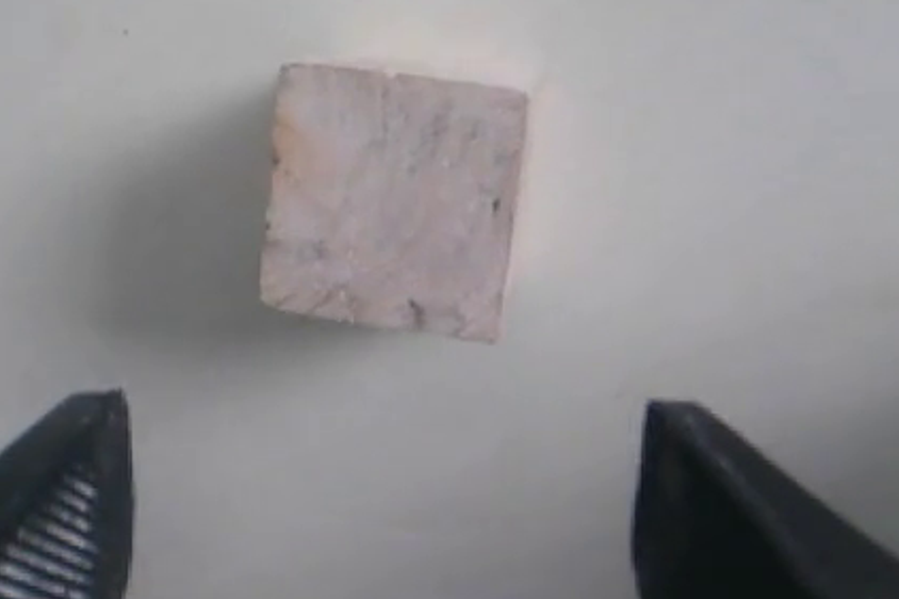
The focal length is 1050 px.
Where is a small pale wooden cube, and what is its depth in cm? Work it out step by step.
Pixel: (395, 190)
Edges: (374, 325), (406, 75)
Apparent size = sqrt((406 - 374)**2 + (325 - 75)**2) = 252 px
Real size ~ 3.8 cm
Depth = focal length * real size / apparent size = 1050 * 3.8 / 252 = 15.8 cm
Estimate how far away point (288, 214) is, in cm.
15.8
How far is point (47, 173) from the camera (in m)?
0.211
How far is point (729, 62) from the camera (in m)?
0.184
